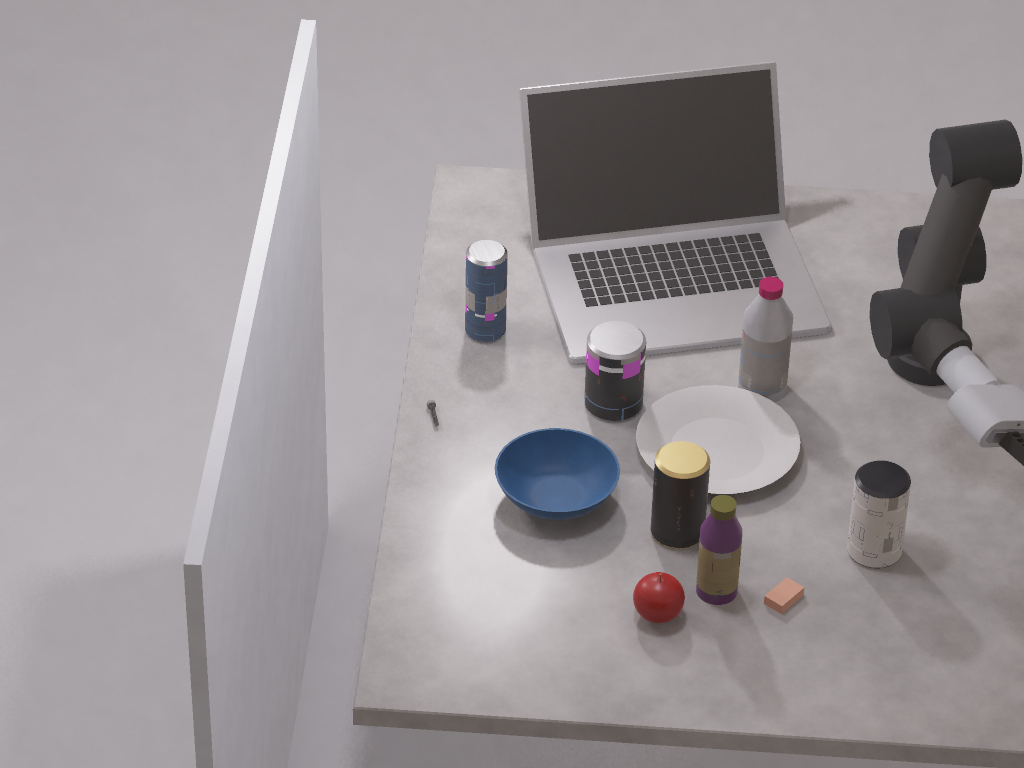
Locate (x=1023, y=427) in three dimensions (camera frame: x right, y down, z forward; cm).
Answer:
(59.5, 5.1, 386.2)

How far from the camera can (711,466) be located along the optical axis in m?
4.112

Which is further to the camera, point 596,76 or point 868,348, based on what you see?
point 596,76

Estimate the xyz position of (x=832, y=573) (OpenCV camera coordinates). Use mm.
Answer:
(384, 227, 3976)

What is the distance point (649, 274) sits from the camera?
438.5cm

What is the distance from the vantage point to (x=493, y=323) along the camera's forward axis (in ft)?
14.003

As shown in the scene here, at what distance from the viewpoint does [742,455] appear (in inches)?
162.55

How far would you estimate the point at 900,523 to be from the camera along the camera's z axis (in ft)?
12.940

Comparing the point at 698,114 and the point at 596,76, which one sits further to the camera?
the point at 596,76

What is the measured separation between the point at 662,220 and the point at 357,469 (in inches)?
35.69

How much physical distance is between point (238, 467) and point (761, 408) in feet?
2.265

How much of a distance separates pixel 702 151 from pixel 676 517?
2.202ft

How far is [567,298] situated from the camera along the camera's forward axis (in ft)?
14.256

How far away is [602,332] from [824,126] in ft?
5.989

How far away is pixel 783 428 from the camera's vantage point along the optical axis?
163.41 inches

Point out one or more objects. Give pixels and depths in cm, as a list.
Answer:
- bottle (766, 342): 414.4 cm

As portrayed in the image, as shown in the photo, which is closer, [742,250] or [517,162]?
[742,250]

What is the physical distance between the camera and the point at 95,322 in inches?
213.36
